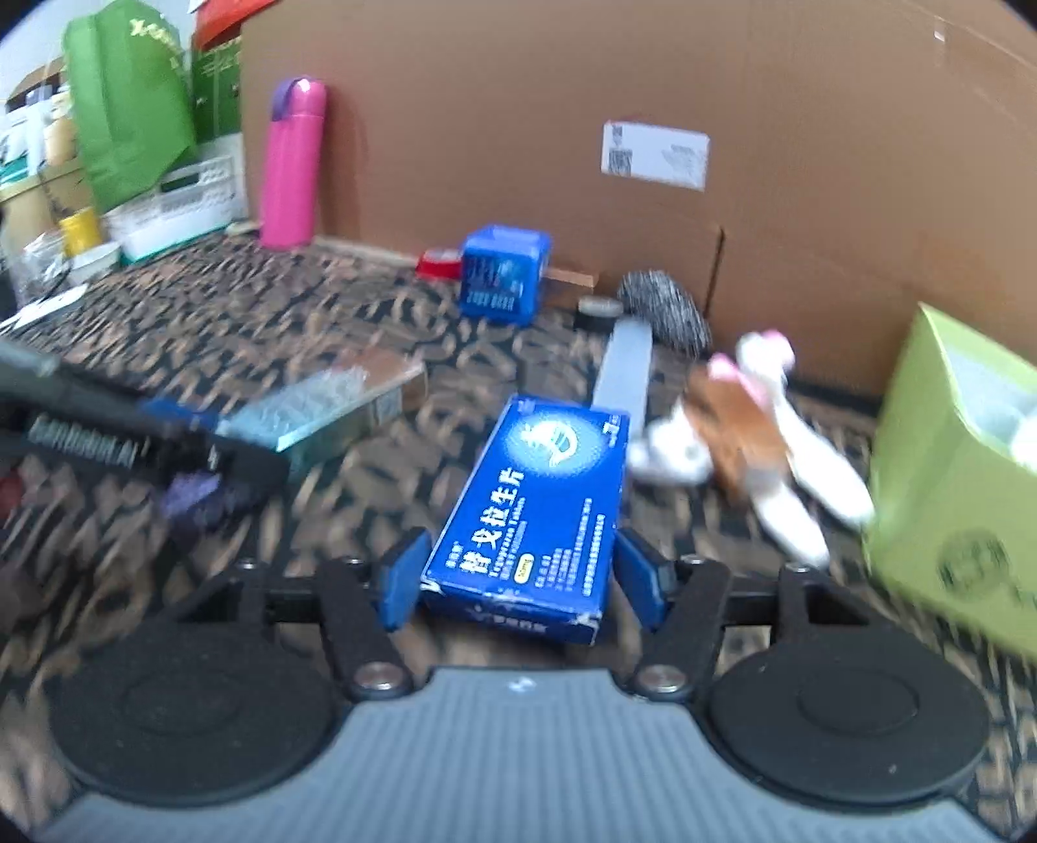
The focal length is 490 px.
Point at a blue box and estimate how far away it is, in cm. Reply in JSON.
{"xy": [524, 548], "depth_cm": 13.7}
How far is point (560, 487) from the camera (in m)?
0.16
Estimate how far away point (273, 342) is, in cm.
30.0
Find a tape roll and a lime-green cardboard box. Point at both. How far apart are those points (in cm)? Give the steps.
Tape roll: at (595, 311), depth ≈ 33.3 cm
Lime-green cardboard box: at (927, 525), depth ≈ 14.3 cm
Gap in the image plane ≈ 16.5 cm
Depth gap = 33.3 − 14.3 = 19.0 cm
Straight-line distance = √(gap in the image plane² + depth gap²) = √(16.5² + 19.0²) = 25.2 cm
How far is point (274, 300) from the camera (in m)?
0.35
